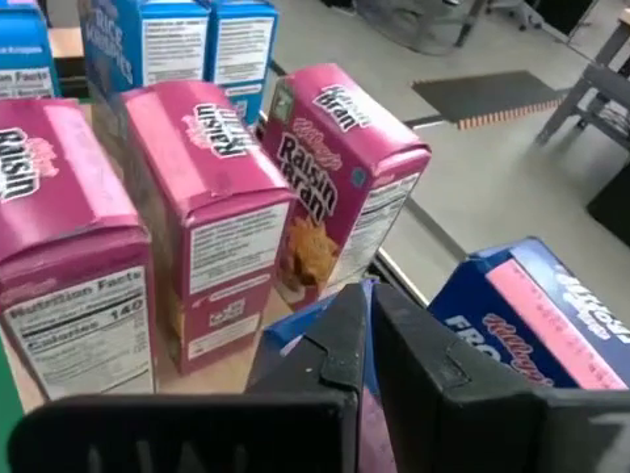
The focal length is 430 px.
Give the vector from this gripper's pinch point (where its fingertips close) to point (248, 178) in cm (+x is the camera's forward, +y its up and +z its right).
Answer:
(4.0, 3.8, -3.8)

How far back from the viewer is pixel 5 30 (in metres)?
0.179

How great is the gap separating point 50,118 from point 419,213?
1.834 m

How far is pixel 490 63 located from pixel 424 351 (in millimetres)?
3727

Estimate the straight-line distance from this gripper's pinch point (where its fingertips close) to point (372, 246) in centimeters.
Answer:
12.3

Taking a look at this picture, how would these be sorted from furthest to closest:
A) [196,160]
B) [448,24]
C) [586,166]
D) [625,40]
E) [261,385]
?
[448,24]
[586,166]
[625,40]
[196,160]
[261,385]

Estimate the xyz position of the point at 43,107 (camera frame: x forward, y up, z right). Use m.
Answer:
(0.143, 0.043, -0.089)

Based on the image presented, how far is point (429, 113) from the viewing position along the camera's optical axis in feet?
8.133

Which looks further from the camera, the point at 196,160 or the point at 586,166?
the point at 586,166

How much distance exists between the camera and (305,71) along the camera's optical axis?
0.666 feet

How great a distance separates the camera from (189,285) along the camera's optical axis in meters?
0.159

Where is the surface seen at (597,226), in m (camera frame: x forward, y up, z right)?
(2.186, 0.053, 1.502)

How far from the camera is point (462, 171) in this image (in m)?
2.198

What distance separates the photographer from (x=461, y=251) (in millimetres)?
1798

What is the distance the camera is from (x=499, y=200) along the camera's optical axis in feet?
6.940

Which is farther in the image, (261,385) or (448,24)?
(448,24)

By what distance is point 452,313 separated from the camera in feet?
0.544

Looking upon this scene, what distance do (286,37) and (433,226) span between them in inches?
63.13

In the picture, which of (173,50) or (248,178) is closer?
(248,178)

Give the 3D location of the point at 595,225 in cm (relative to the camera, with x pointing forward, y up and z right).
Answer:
(218.8, 6.0, 148.9)

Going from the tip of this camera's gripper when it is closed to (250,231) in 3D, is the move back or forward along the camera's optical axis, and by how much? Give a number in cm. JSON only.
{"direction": "forward", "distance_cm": 4.6}

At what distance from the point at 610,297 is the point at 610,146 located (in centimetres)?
151.7

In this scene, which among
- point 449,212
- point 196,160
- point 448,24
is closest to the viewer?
point 196,160

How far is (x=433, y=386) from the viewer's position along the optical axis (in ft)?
0.198

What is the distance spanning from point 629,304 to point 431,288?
101.4 centimetres

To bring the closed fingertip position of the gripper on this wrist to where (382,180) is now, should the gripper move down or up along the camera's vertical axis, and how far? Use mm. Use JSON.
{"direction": "up", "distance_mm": 42}

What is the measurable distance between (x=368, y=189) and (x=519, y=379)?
126mm
